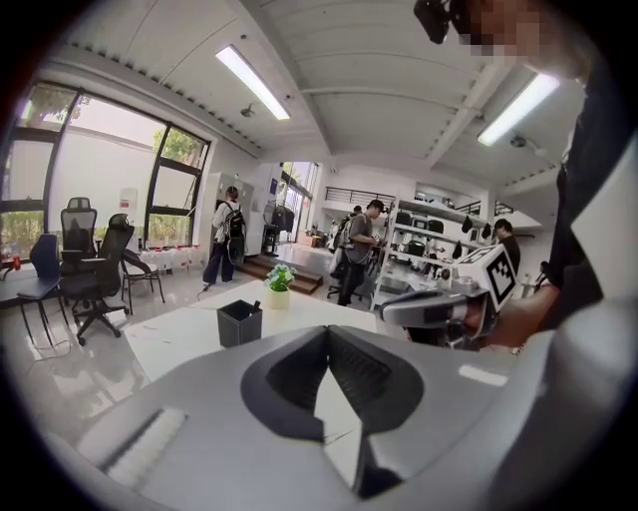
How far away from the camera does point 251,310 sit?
15.76 inches

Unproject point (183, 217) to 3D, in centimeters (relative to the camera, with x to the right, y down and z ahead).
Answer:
(-265.7, -70.5, 228.8)

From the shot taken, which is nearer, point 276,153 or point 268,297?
point 268,297

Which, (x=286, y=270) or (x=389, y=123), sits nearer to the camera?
(x=286, y=270)

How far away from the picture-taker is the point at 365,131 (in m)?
2.034

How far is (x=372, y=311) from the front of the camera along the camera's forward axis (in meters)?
2.294

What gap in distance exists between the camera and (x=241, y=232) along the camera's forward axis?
2283 millimetres

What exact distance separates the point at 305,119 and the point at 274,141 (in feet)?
3.757

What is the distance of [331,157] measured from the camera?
9.277 ft

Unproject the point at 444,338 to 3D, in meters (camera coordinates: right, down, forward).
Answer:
(0.168, 0.117, 0.154)

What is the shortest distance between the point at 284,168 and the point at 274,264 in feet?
10.991

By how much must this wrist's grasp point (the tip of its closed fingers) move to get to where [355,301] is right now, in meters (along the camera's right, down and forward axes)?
(0.614, 0.818, 2.473)

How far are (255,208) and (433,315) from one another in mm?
4335

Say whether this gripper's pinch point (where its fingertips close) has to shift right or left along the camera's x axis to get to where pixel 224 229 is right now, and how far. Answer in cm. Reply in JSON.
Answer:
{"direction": "left", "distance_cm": 147.1}

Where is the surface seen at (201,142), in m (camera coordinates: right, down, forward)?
(-2.362, -2.213, 2.109)

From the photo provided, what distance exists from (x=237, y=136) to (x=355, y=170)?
11.814 ft

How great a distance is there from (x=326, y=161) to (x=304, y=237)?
2.683 meters

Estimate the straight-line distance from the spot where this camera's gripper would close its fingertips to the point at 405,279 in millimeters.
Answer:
2327

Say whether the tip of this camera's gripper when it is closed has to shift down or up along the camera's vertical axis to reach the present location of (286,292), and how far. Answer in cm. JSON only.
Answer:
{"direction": "down", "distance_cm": 12.1}

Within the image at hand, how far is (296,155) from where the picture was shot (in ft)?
10.017

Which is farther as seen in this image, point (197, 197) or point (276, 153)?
point (276, 153)

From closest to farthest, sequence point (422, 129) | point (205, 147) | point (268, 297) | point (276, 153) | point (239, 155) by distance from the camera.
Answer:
point (268, 297), point (422, 129), point (205, 147), point (239, 155), point (276, 153)

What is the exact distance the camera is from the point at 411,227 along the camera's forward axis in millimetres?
2127

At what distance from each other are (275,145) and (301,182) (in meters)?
1.863

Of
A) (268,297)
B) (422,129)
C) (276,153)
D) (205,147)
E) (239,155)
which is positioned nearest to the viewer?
(268,297)

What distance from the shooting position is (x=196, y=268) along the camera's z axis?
7.683 ft

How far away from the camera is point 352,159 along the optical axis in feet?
8.883
